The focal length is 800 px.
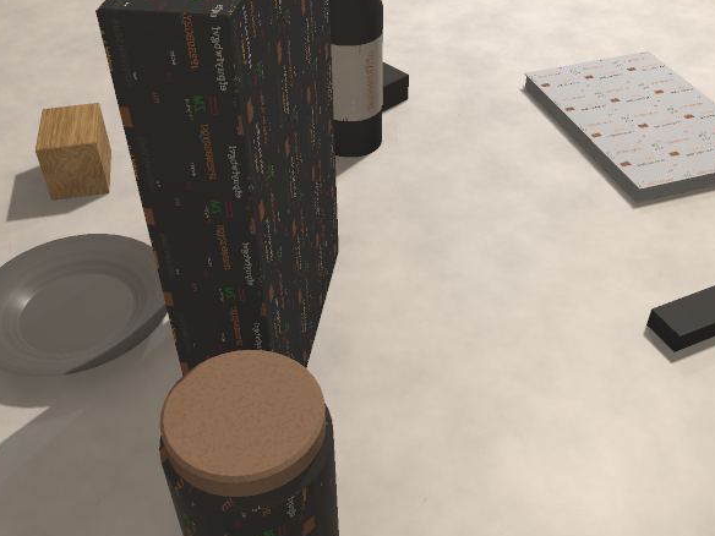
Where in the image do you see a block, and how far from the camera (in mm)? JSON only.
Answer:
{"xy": [74, 151], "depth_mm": 690}

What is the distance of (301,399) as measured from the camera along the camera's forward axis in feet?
1.234

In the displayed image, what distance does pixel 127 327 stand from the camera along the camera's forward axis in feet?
1.937

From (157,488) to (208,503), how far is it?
6.08 inches

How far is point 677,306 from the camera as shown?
23.06 inches

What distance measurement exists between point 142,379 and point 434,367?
205 millimetres

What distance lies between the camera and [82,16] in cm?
100.9

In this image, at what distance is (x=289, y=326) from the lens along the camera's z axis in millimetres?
494

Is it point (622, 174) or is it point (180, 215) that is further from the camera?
point (622, 174)

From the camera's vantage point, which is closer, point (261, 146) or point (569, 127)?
point (261, 146)

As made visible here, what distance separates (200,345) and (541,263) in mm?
308

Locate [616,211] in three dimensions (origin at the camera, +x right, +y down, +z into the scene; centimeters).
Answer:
(22.4, -4.9, 69.6)

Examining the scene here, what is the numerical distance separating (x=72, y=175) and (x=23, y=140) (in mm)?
130

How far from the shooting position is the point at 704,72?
2.868 ft

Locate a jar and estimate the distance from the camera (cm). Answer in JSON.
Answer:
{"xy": [251, 461], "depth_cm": 35.1}

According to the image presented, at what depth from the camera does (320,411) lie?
0.371 meters

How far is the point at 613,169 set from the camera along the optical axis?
2.390 feet

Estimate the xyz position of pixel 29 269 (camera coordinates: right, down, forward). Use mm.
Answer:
(-260, 2, 630)

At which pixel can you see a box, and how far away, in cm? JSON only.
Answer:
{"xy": [232, 140], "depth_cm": 35.7}

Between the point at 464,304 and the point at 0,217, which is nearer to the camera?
the point at 464,304
